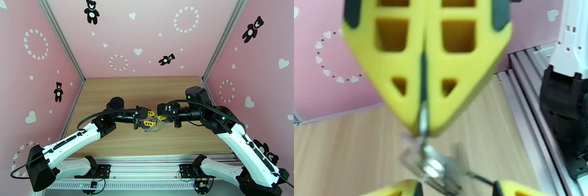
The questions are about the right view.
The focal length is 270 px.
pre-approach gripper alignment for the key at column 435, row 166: left: 0.9 cm, up: 2.0 cm
